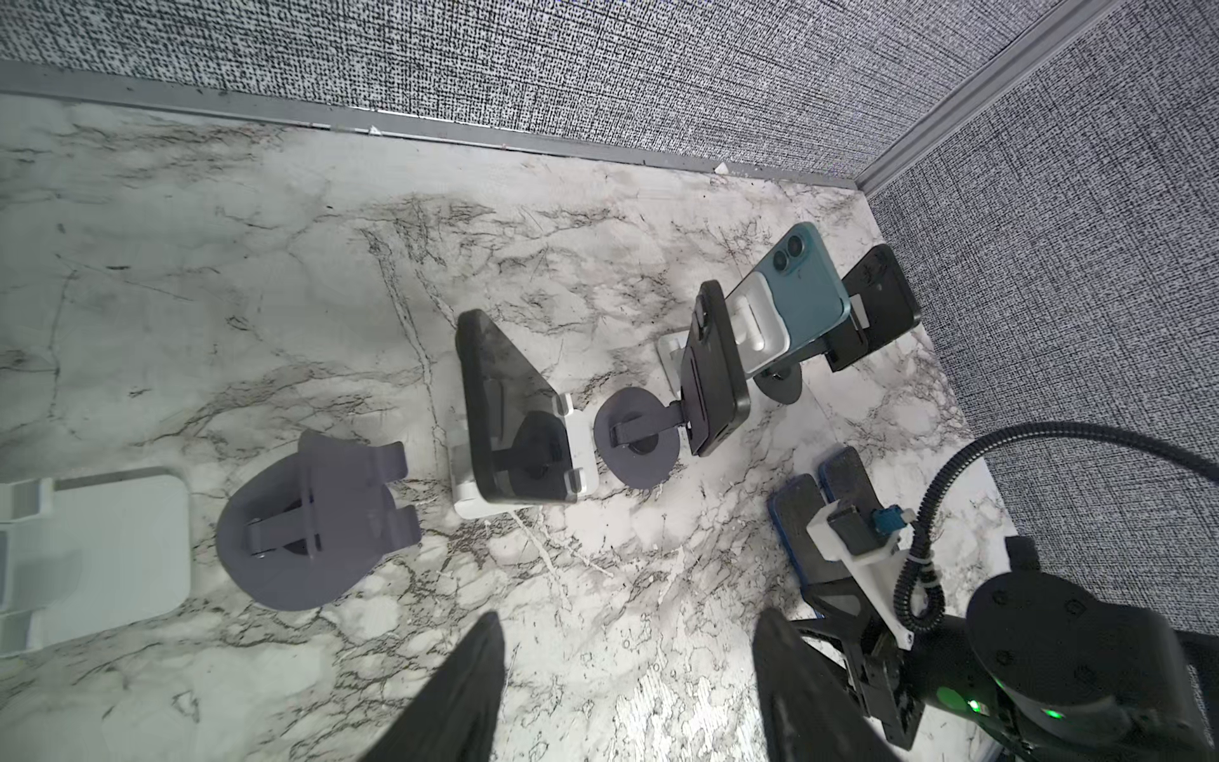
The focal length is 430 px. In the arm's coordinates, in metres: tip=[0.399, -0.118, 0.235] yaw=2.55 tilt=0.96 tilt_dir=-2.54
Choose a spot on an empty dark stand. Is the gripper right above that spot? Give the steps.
Empty dark stand: at (316, 521)
Where the gripper would land: (463, 603)
Offset right in the picture ≈ -0.078 m
Offset up in the picture ≈ 0.034 m
Picture right, in the arm's axes = (cos(yaw), sin(yaw)) = (cos(2.55), sin(2.55)) = (-0.830, 0.558)
Picture up, in the arm's axes = (-sin(yaw), cos(yaw)) = (-0.558, -0.830)
Move = offset right × picture right + offset up × picture up = -0.078 × (-0.830, 0.558) + 0.034 × (-0.558, -0.830) = (0.046, -0.072) m
Goal = tip + move = (0.399, -0.118) + (0.046, -0.072) = (0.445, -0.190) m
Length of the move = √(0.046² + (-0.072)²) = 0.085 m
Lined up (within 0.02 m)? 0.085 ≥ 0.02, so no
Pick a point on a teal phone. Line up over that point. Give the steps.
Teal phone: at (802, 290)
Where the gripper would land: (463, 603)
Offset right in the picture ≈ 0.183 m
Offset up in the picture ≈ 0.190 m
Picture right, in the arm's axes = (cos(yaw), sin(yaw)) = (cos(2.55), sin(2.55)) = (-0.830, 0.558)
Picture up, in the arm's axes = (-sin(yaw), cos(yaw)) = (-0.558, -0.830)
Move = offset right × picture right + offset up × picture up = 0.183 × (-0.830, 0.558) + 0.190 × (-0.558, -0.830) = (-0.258, -0.056) m
Goal = tip + move = (0.399, -0.118) + (-0.258, -0.056) = (0.141, -0.174) m
Length of the move = √((-0.258)² + (-0.056)²) = 0.264 m
Lined up already (within 0.02 m)? 0.264 ≥ 0.02, so no
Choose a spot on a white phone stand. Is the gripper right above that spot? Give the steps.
White phone stand: at (580, 428)
Where the gripper would land: (463, 603)
Offset right in the picture ≈ 0.075 m
Offset up in the picture ≈ 0.120 m
Picture right, in the arm's axes = (cos(yaw), sin(yaw)) = (cos(2.55), sin(2.55)) = (-0.830, 0.558)
Picture up, in the arm's axes = (-sin(yaw), cos(yaw)) = (-0.558, -0.830)
Move = offset right × picture right + offset up × picture up = 0.075 × (-0.830, 0.558) + 0.120 × (-0.558, -0.830) = (-0.129, -0.058) m
Goal = tip + move = (0.399, -0.118) + (-0.129, -0.058) = (0.270, -0.176) m
Length of the move = √((-0.129)² + (-0.058)²) = 0.141 m
Lined up (within 0.02 m)? 0.141 ≥ 0.02, so no
